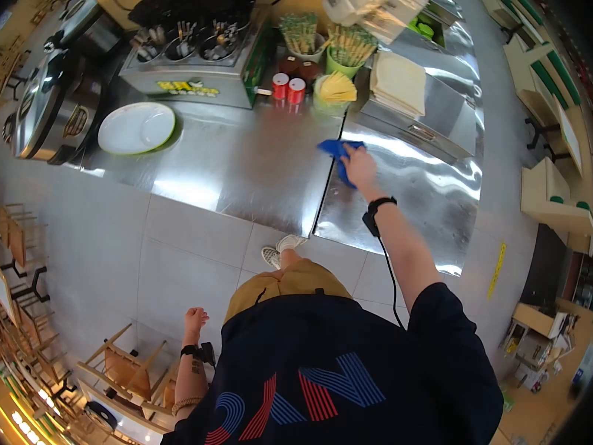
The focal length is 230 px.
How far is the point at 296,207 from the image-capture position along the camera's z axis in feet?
2.23

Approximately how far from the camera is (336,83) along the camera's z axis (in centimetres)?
58.6

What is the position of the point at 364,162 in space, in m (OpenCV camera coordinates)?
(0.185, -0.162, 0.583)

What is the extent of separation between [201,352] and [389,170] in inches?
31.62

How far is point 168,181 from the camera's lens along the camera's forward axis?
654 mm

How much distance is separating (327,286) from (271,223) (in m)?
0.25

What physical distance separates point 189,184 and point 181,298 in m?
1.23

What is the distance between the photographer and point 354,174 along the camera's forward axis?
592 millimetres

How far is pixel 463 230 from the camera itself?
71.7 cm

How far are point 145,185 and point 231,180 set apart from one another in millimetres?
322

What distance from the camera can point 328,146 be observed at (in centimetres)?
67.4

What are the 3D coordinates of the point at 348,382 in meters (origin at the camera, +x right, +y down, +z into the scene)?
(0.066, 0.192, 0.219)

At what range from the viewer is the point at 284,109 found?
0.69 m

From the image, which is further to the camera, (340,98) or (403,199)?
(403,199)

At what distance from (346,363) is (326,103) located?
0.65m

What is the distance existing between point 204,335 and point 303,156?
165.3cm

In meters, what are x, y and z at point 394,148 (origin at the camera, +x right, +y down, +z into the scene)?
(0.628, -0.464, 1.301)

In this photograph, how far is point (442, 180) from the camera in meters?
0.73

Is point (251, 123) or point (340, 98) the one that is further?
point (251, 123)

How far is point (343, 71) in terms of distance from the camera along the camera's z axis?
57.0 cm
